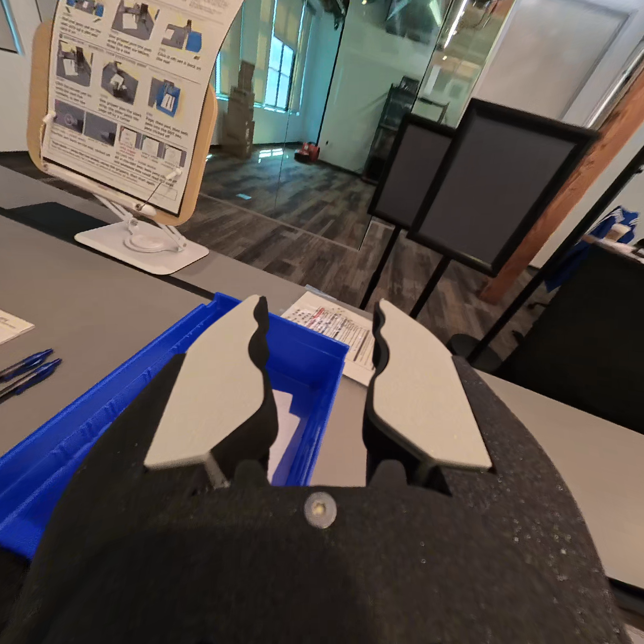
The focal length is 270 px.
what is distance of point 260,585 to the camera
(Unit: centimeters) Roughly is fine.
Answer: 4 centimeters
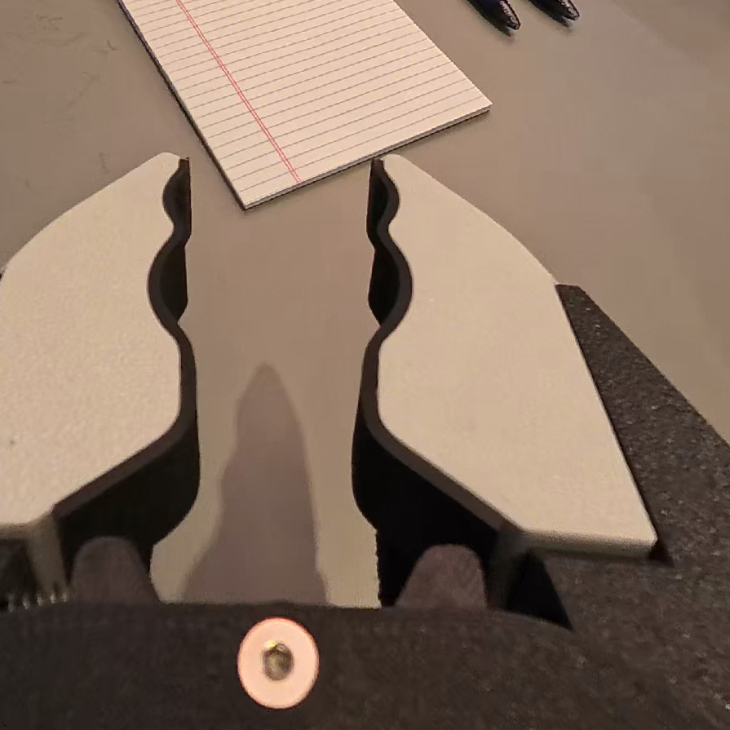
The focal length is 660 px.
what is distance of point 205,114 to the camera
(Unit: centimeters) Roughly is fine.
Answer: 27 centimeters
